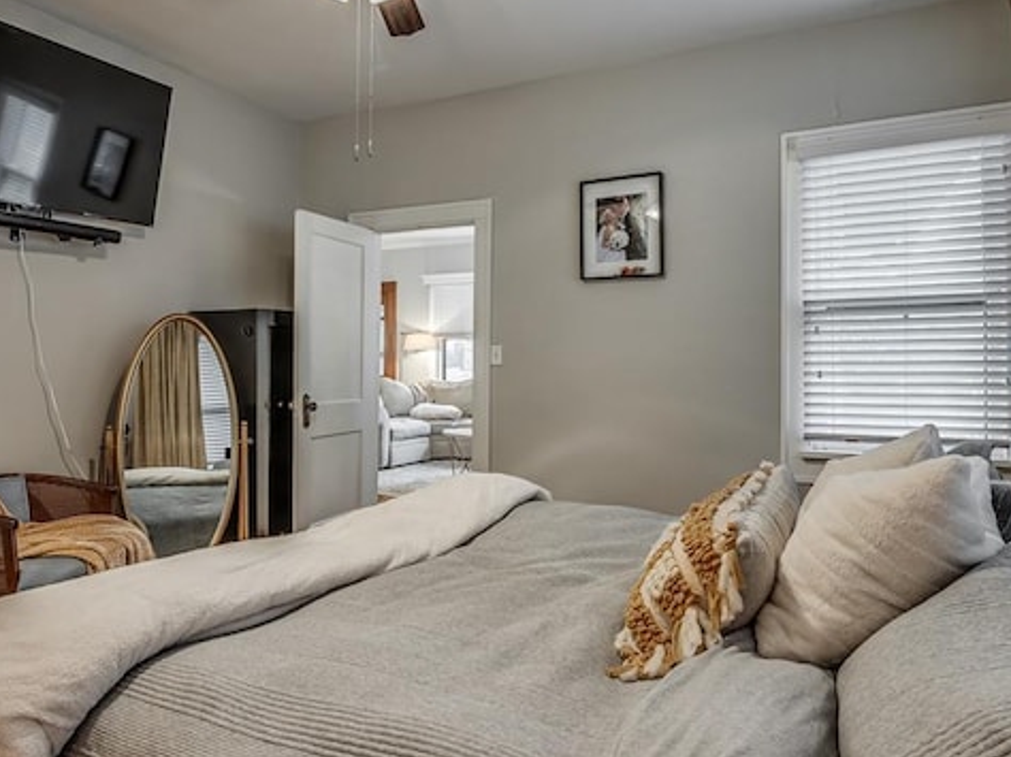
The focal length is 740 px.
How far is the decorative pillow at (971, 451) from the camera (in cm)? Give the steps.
Endpoints: (946, 449), (997, 477)
Real size ≈ 14.4 cm
Apparent size = √((997 - 946)² + (477 - 449)²) = 58 px
Distance from the camera = focal length × real size / apparent size = 740 × 14.4 / 58 = 183.7 cm
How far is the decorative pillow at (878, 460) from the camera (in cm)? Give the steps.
Endpoints: (807, 492), (942, 442)
Real size ≈ 31.3 cm
Apparent size = √((942 - 807)² + (492 - 442)²) = 144 px
Distance from the camera = focal length × real size / apparent size = 740 × 31.3 / 144 = 160.8 cm
